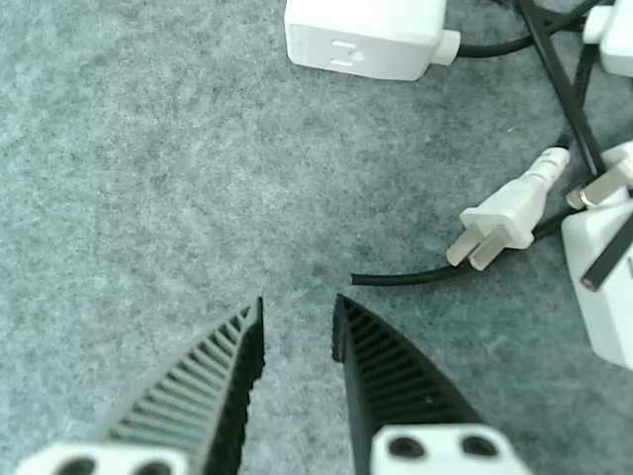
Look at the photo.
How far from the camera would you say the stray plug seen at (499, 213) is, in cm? 12.6
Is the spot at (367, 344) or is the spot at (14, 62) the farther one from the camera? spot at (14, 62)
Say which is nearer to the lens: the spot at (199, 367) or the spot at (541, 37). spot at (199, 367)
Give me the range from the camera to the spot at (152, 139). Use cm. 14.9
